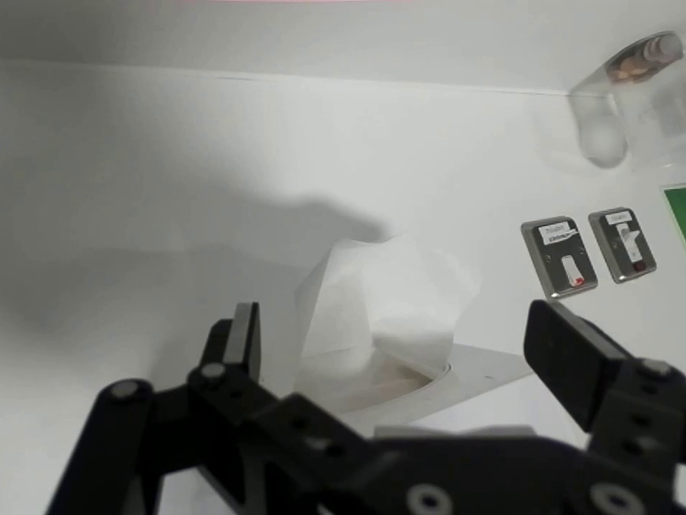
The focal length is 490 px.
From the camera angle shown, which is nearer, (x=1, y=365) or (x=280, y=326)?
(x=1, y=365)

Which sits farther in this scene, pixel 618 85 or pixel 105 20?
pixel 618 85

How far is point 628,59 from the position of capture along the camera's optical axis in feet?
1.933

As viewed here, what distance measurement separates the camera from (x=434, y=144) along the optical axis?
507 millimetres

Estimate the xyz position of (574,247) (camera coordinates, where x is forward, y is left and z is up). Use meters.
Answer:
(0.569, -0.252, 0.011)

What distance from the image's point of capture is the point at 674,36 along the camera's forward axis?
576 millimetres

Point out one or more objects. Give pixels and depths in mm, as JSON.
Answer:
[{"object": "crumpled white paper towel", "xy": [384, 286], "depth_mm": 304}, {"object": "wall dispenser", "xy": [484, 376], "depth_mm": 292}]

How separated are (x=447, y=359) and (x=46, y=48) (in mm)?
340

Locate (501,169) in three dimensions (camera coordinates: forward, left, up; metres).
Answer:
(0.551, -0.170, 0.096)

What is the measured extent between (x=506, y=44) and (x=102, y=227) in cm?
41.3

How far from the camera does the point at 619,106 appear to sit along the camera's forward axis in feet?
2.026

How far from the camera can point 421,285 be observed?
0.317 metres

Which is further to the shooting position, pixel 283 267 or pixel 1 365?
pixel 283 267

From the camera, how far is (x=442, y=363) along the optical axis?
0.322m

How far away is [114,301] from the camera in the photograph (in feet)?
1.000

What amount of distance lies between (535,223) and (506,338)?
144mm

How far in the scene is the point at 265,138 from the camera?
0.402 metres

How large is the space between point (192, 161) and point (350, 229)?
14.3cm
